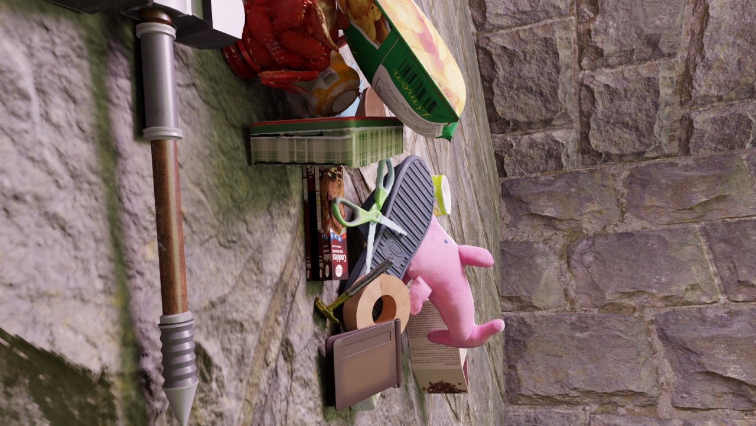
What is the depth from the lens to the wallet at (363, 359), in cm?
67.3
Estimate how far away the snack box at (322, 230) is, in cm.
65.6
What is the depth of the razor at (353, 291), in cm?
65.8
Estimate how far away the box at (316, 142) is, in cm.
60.0
